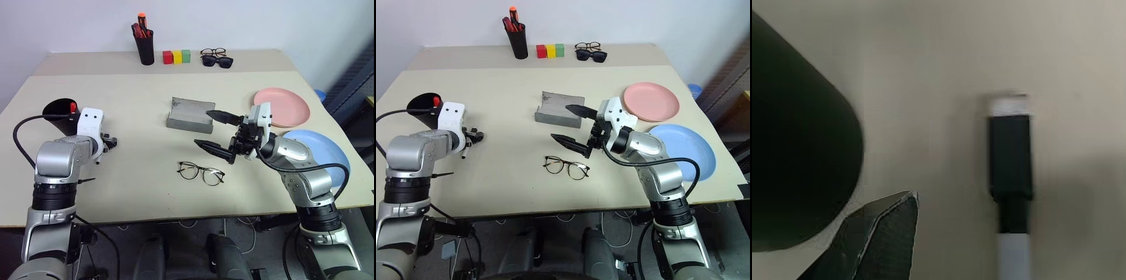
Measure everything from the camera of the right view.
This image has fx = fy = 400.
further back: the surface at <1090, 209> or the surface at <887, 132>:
the surface at <887, 132>
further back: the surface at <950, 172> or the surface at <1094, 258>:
the surface at <950, 172>
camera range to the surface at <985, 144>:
4.9 inches
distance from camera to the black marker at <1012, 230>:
4.2 inches
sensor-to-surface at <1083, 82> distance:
4.8 inches
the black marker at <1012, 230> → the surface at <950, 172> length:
1.1 inches
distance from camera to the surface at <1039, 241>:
4.3 inches
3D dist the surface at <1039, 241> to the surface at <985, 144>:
1.3 inches
